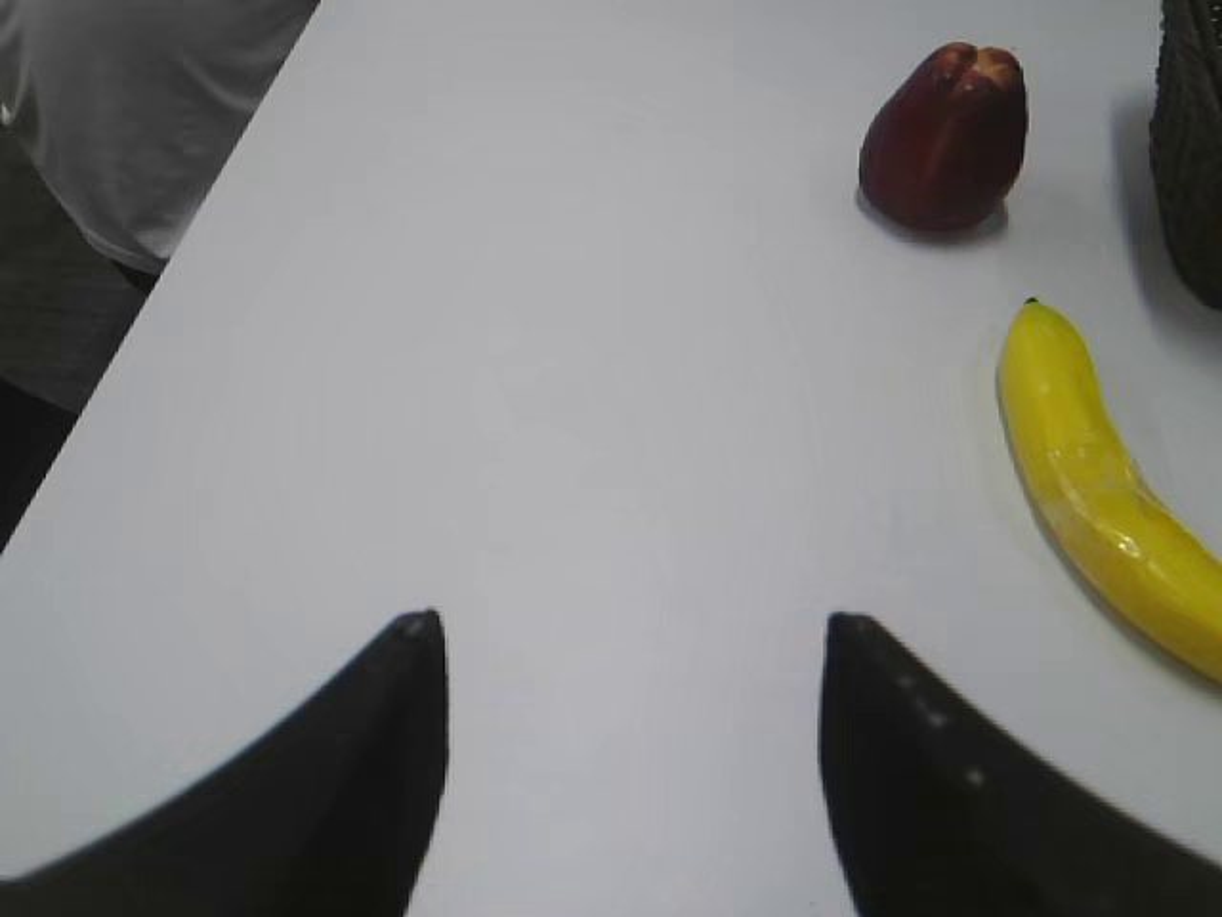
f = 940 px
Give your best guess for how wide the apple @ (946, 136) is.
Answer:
0.062 m.
